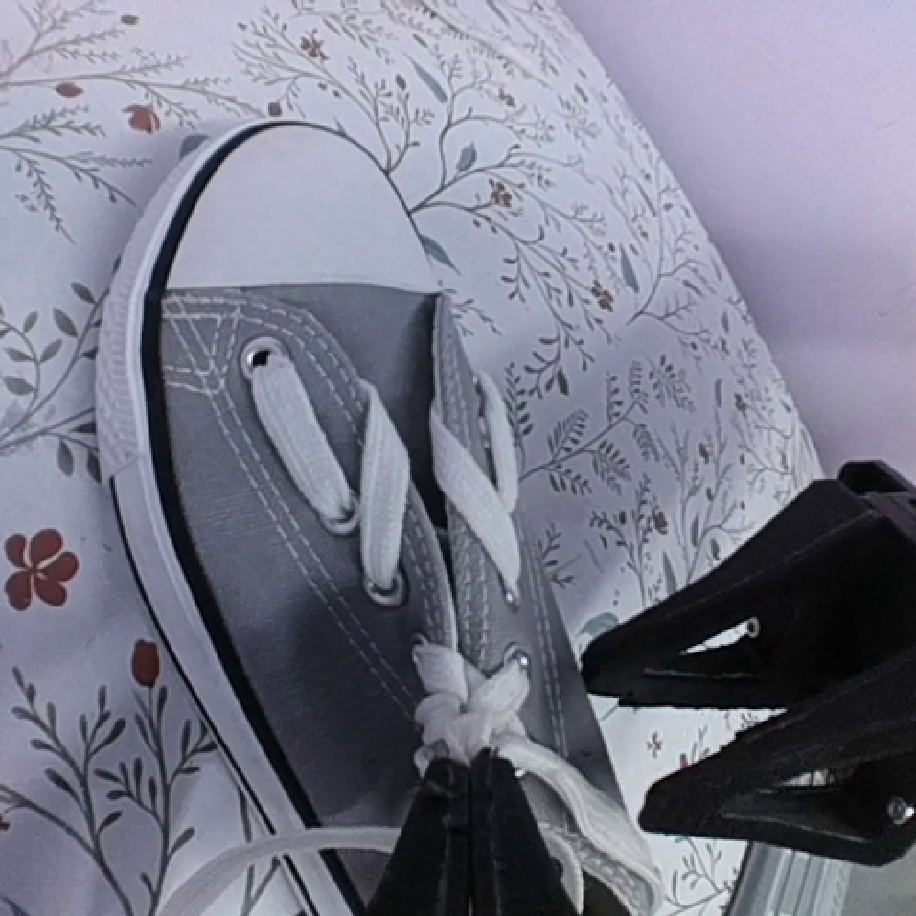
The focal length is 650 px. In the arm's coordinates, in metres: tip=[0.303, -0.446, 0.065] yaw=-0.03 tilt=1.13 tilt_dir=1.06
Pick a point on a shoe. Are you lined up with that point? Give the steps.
Shoe: at (309, 449)
Going straight down, the gripper lands at: (362, 777)
Offset right in the picture ≈ -0.023 m
Offset up in the picture ≈ 0.057 m
Picture right, in the arm's axes = (cos(yaw), sin(yaw)) = (cos(-0.03), sin(-0.03)) = (1.000, -0.030)
Picture up, in the arm's axes = (-sin(yaw), cos(yaw)) = (0.030, 1.000)
Move = offset right · picture right + offset up · picture up = -0.023 · (1.000, -0.030) + 0.057 · (0.030, 1.000) = (-0.021, 0.058) m
New position = tip + move = (0.303, -0.446) + (-0.021, 0.058) = (0.282, -0.388) m
Length of the move = √((-0.021)² + 0.058²) = 0.062 m
Lined up (within 0.02 m)? 0.062 ≥ 0.02, so no
